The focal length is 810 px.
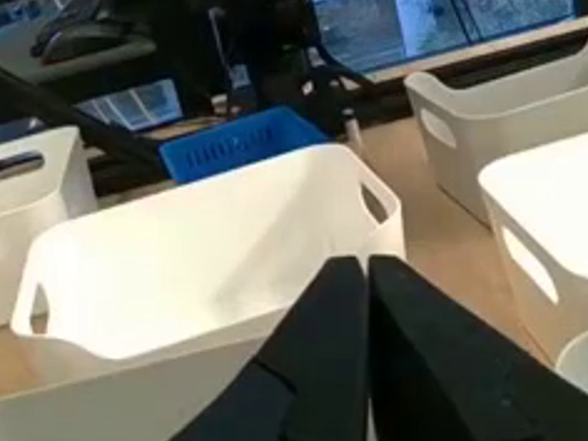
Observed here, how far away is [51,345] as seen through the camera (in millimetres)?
362

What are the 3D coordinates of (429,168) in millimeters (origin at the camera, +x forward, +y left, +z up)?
(642, -108, 42)

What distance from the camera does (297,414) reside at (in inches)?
2.58

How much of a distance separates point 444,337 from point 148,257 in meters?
0.436

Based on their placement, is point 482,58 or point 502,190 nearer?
point 502,190

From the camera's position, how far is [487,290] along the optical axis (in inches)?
18.36

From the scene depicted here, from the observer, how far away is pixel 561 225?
43.1cm

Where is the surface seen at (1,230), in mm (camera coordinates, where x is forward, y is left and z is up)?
(545, 197, -6)

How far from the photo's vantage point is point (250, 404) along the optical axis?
0.067 m

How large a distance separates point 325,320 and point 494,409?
0.023 meters

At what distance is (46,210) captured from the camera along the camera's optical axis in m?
0.547

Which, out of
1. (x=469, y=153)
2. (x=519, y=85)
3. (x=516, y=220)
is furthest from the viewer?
(x=519, y=85)

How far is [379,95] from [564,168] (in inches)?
15.58

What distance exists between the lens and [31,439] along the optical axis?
0.790 feet

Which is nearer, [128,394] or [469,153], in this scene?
[128,394]

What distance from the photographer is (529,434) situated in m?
0.062

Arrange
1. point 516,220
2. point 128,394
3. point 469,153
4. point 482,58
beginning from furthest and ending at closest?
point 482,58, point 469,153, point 516,220, point 128,394

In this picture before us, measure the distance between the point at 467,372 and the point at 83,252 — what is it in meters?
0.430

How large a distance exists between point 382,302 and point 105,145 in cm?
69.3

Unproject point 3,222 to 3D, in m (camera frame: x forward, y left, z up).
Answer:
(0.543, 0.194, -0.001)

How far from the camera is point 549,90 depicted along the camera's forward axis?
0.648m

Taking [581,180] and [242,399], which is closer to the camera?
[242,399]

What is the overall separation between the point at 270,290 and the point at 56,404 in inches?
11.10
